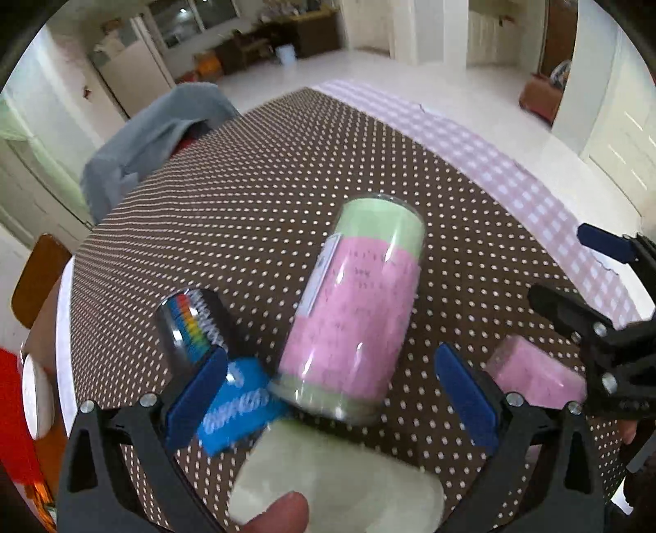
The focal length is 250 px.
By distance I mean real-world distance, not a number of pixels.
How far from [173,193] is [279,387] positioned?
1.085ft

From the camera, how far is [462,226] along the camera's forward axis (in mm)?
207

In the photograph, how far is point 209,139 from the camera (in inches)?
14.35

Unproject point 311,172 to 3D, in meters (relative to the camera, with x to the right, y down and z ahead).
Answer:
(-0.020, -0.115, 0.269)

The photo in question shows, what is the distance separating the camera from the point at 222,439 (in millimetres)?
105

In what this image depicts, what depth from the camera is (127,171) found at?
0.462 m

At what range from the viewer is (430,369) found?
6.40 inches

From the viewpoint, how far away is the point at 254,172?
11.34 inches

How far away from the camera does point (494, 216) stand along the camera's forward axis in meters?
0.205

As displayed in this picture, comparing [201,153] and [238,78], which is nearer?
[201,153]

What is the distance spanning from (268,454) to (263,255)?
6.74 inches

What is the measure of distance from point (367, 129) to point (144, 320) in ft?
1.169

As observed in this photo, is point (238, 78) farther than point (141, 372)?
Yes

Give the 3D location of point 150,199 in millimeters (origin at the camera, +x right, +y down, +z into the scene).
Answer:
(-291, -121, 321)

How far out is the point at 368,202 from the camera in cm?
15.6

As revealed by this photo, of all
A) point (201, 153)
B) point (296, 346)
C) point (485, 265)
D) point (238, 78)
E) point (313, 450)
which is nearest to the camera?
point (313, 450)

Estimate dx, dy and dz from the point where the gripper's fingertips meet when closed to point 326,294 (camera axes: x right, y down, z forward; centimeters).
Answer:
(-0.1, -2.4, 0.3)

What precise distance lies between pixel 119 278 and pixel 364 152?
36.3 centimetres

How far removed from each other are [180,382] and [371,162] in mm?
267

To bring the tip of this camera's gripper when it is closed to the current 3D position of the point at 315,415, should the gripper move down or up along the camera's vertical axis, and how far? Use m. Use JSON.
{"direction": "down", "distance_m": 0.067}

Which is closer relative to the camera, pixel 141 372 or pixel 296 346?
pixel 296 346

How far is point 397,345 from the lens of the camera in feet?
0.429

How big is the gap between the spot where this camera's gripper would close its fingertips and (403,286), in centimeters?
5.0

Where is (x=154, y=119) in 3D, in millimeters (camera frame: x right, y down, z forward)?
(-460, -406, 448)

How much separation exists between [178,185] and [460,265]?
38.4 cm

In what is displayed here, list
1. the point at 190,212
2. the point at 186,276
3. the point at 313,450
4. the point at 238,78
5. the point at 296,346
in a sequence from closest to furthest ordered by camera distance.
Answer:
the point at 313,450, the point at 296,346, the point at 186,276, the point at 190,212, the point at 238,78

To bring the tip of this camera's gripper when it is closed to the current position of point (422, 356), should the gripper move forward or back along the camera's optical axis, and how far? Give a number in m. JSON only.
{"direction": "forward", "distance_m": 0.038}
